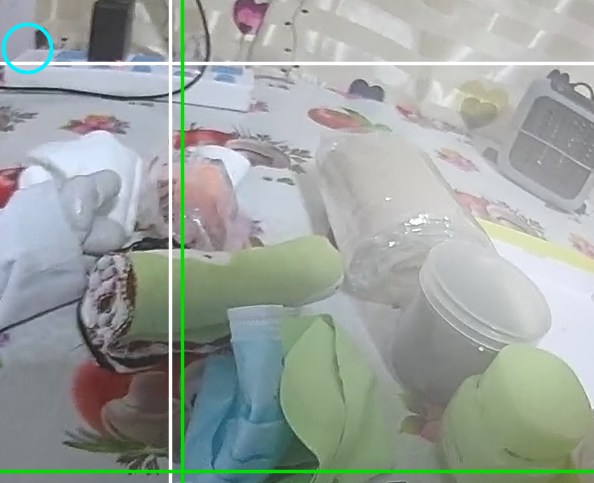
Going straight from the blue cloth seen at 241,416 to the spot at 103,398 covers eighty-six millimetres.
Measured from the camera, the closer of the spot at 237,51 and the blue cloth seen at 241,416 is the blue cloth seen at 241,416.
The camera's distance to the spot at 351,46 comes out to five hundred ninety-seven millimetres.
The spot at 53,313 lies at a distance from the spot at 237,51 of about four hundred sixty-five millimetres.
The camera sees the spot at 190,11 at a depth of five hundred fifty-eight millimetres.
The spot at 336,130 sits five hundred twenty-three millimetres from the camera.
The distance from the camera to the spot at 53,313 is two hundred twenty-seven millimetres.
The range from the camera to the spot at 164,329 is one hundred seventy-nine millimetres.
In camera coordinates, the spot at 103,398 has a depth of one hundred ninety-six millimetres.
